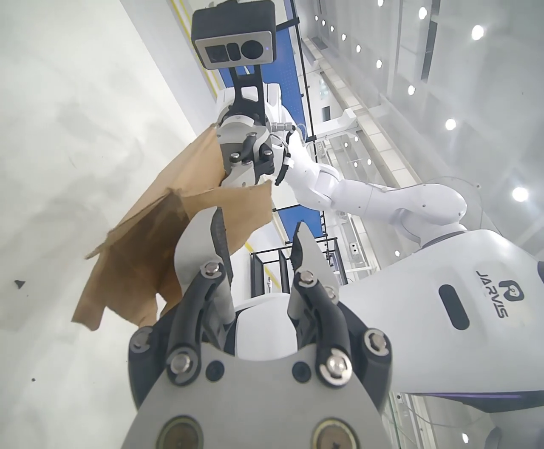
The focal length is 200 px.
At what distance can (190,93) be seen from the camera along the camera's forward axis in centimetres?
197.3

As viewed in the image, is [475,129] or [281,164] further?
[475,129]

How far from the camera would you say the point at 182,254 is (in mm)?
94

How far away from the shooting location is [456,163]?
3.600 meters

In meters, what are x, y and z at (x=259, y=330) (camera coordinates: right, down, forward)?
(-0.002, 0.245, 0.485)

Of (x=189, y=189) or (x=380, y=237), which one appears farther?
(x=380, y=237)

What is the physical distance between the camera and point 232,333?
1.808 ft

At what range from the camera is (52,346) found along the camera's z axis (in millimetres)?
169

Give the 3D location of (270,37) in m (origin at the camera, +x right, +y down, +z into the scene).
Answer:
(0.008, -0.146, 0.148)

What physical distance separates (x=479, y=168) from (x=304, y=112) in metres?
3.225

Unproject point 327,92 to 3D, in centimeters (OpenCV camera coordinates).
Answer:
(200.2, -399.1, 582.3)

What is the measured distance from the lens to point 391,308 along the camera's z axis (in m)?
0.359

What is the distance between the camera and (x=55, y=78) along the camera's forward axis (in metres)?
0.211

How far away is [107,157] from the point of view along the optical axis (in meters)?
0.271

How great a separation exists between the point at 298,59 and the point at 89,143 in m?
3.037

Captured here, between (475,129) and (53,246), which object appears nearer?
(53,246)

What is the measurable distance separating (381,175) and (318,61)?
13.079 ft

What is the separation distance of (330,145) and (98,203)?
21.826 feet

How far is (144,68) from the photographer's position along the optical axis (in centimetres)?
38.0

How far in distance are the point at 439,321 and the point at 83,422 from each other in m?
0.474

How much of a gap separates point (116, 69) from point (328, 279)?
0.444 meters

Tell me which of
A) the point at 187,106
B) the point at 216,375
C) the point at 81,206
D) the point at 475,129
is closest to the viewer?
the point at 216,375

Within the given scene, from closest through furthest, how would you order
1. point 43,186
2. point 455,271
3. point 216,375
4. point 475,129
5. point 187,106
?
point 216,375 → point 43,186 → point 455,271 → point 187,106 → point 475,129
